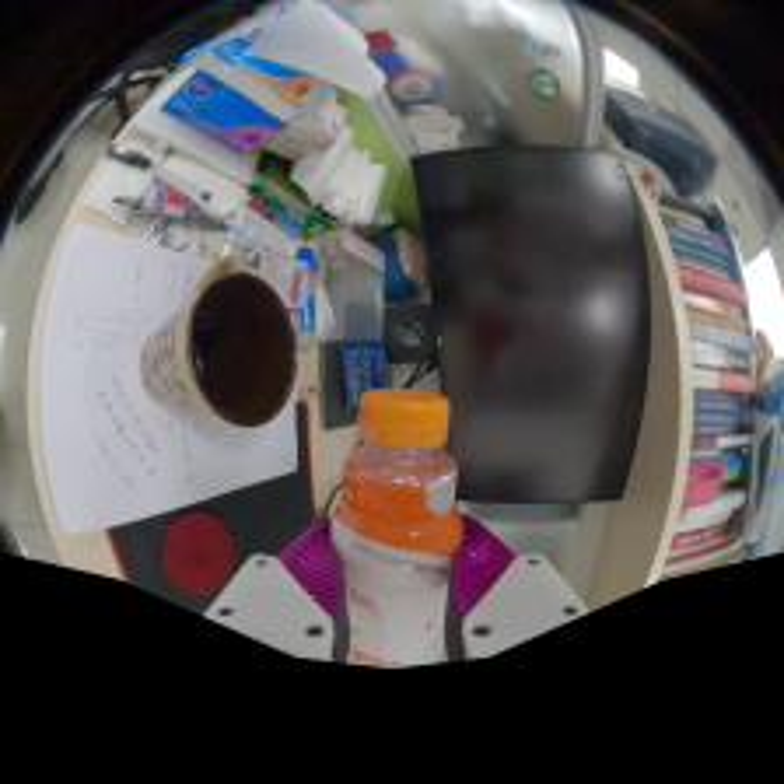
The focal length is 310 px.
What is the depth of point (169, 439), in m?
0.192
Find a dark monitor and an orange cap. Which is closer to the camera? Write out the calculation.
Dark monitor: at (537, 309), depth ≈ 36.5 cm
Orange cap: at (404, 421), depth ≈ 10.0 cm
Comparison: 10.0 < 36.5
Answer: orange cap
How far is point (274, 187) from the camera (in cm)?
28.1
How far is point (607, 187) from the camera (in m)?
0.260
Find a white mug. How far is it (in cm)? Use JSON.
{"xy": [232, 351], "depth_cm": 20.9}
